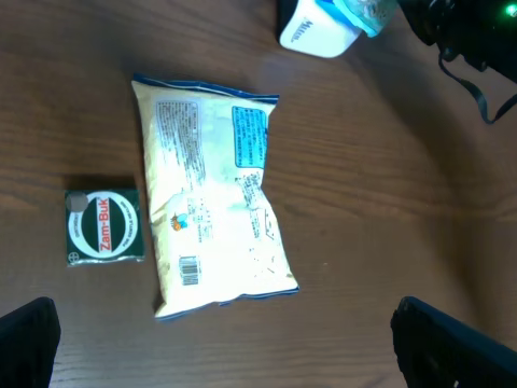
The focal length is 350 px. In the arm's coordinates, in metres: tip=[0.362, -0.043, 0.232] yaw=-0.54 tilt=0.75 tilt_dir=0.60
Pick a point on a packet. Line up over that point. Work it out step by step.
Packet: pixel (221, 257)
Going straight down, the gripper lands at: (124, 283)
Offset right in the picture ≈ 0.075 m
Offset up in the picture ≈ 0.023 m
Picture right, in the arm's axes = (cos(yaw), sin(yaw)) = (cos(-0.54), sin(-0.54)) = (0.858, -0.514)
Picture up, in the arm's axes = (-sin(yaw), cos(yaw)) = (0.514, 0.858)
Move = offset right · picture right + offset up · picture up = 0.075 · (0.858, -0.514) + 0.023 · (0.514, 0.858) = (0.076, -0.019) m
New position = tip + move = (0.362, -0.043) + (0.076, -0.019) = (0.438, -0.062) m
Length of the move = √(0.076² + (-0.019)²) = 0.078 m
Lined up already (within 0.02 m)? 0.078 ≥ 0.02, so no
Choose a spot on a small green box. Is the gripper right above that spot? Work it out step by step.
Small green box: pixel (103, 210)
Going straight down, the gripper lands at: (124, 283)
Offset right in the picture ≈ -0.023 m
Offset up in the picture ≈ 0.061 m
Picture right, in the arm's axes = (cos(yaw), sin(yaw)) = (cos(-0.54), sin(-0.54)) = (0.858, -0.514)
Picture up, in the arm's axes = (-sin(yaw), cos(yaw)) = (0.514, 0.858)
Move = offset right · picture right + offset up · picture up = -0.023 · (0.858, -0.514) + 0.061 · (0.514, 0.858) = (0.012, 0.064) m
New position = tip + move = (0.362, -0.043) + (0.012, 0.064) = (0.374, 0.021) m
Length of the move = √(0.012² + 0.064²) = 0.065 m
Lined up (within 0.02 m)? 0.065 ≥ 0.02, so no
